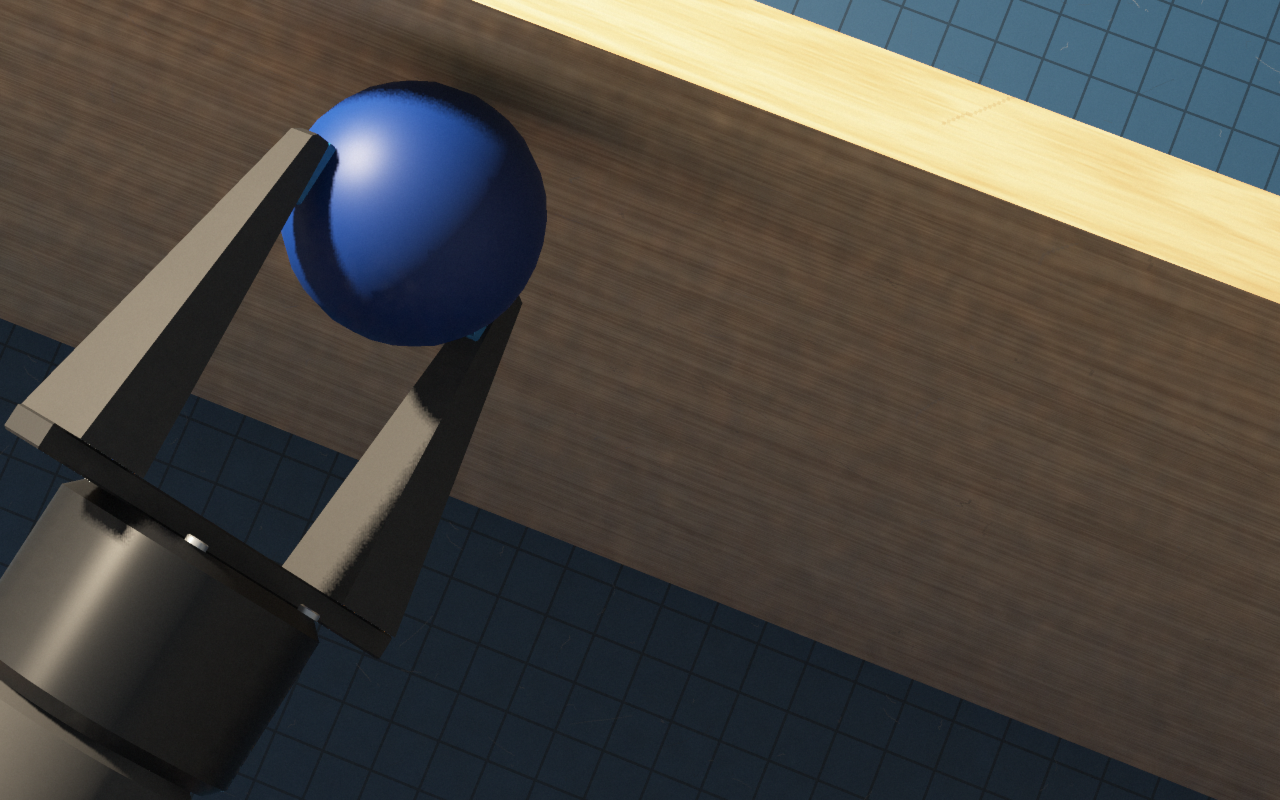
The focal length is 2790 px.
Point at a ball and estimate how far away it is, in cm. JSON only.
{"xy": [418, 215], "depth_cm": 56.8}
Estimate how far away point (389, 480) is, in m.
0.607
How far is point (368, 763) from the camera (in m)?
1.350
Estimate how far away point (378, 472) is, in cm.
61.1
